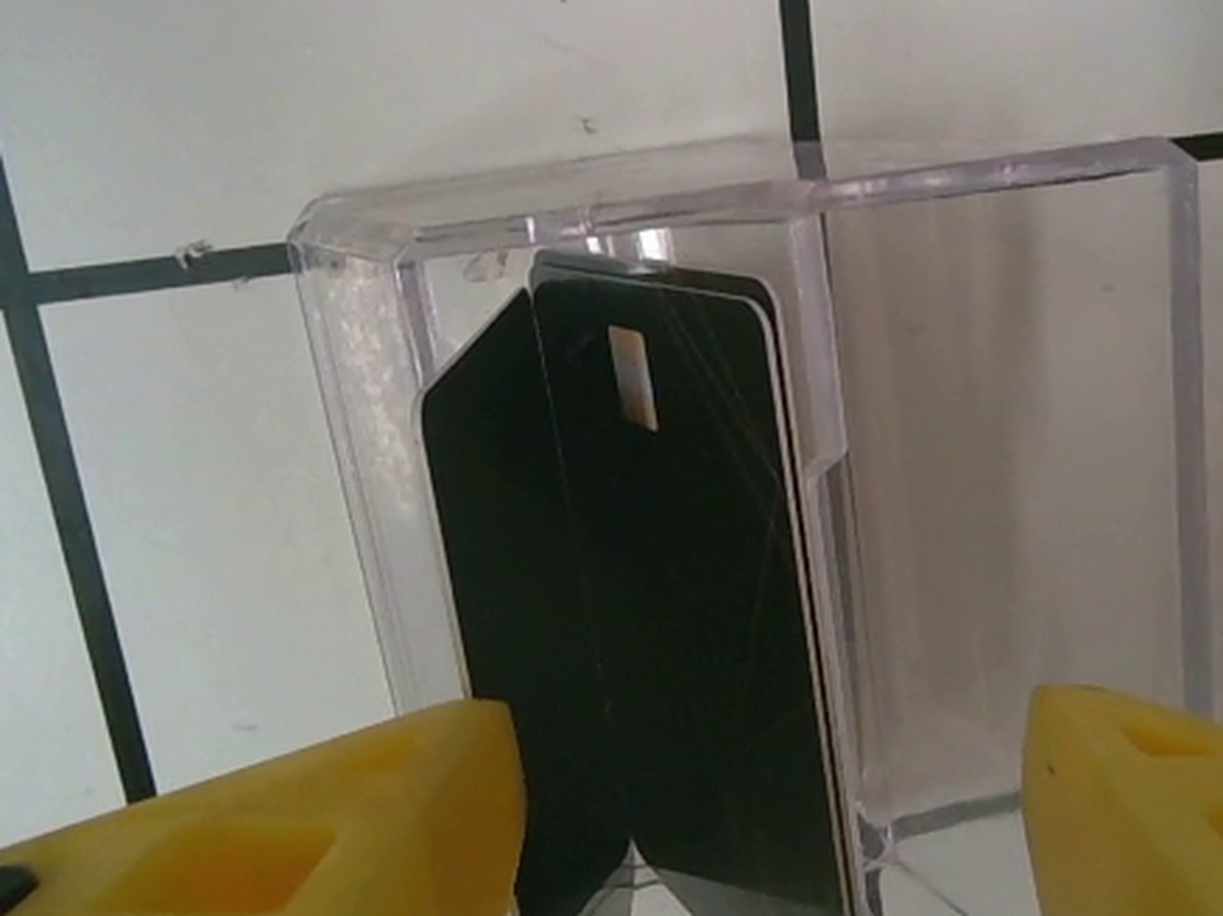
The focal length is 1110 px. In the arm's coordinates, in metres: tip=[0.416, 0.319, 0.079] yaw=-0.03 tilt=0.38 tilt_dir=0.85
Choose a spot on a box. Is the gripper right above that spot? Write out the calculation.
Box: at (677, 442)
Spot straight below the gripper: (719, 658)
Error right in the image ≈ -0.004 m
Error up in the image ≈ 0.021 m
Image right, in the arm's axes = (cos(yaw), sin(yaw)) = (cos(-0.03), sin(-0.03)) = (1.000, -0.030)
Image up, in the arm's axes = (-sin(yaw), cos(yaw)) = (0.030, 1.000)
Move = error right · image right + error up · image up = -0.004 · (1.000, -0.030) + 0.021 · (0.030, 1.000) = (-0.003, 0.021) m
New position = tip + move = (0.416, 0.319) + (-0.003, 0.021) = (0.413, 0.340) m
Distance to move = √((-0.003)² + 0.021²) = 0.021 m
Lined up (within 0.02 m)? 0.021 ≥ 0.02, so no
